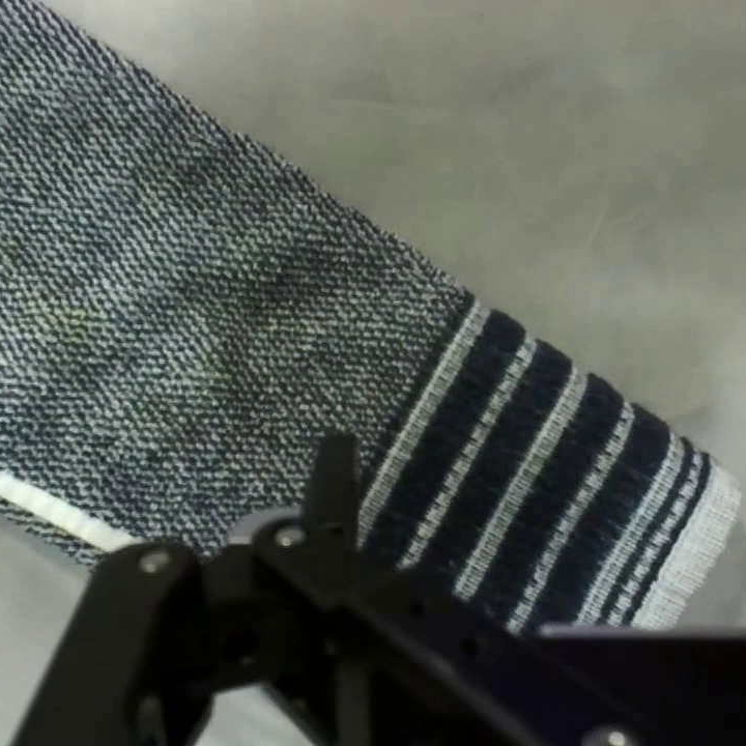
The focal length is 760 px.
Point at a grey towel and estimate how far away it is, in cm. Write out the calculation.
Location: (78, 293)
Endpoints: (71, 553), (302, 175)
Size in pixels = √((302 − 71)² + (553 − 175)²) = 443 px
True size ≈ 13.8 cm
Distance from the camera = focal length × true size / size in pixels = 760 × 13.8 / 443 = 23.7 cm
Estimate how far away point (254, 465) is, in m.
0.238
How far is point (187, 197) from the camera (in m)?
0.246
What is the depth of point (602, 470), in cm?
24.4
